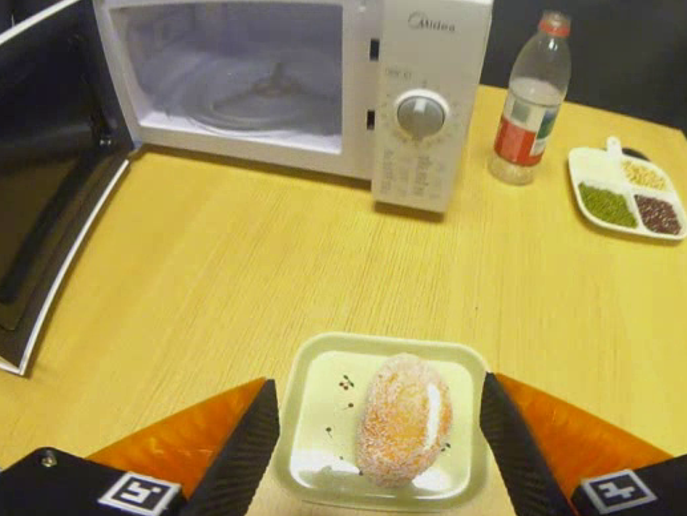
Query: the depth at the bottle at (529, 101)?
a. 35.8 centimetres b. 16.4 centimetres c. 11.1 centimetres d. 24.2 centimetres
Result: a
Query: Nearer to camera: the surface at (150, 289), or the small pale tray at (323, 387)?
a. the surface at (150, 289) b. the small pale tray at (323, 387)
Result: b
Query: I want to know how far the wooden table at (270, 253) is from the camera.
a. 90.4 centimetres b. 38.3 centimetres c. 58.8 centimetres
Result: b
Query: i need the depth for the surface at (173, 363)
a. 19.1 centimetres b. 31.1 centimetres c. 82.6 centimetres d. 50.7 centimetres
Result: b
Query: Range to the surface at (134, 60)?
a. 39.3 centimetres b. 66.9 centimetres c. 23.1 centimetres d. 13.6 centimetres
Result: a
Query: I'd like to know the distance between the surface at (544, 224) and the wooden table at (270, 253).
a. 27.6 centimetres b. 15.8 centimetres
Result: a
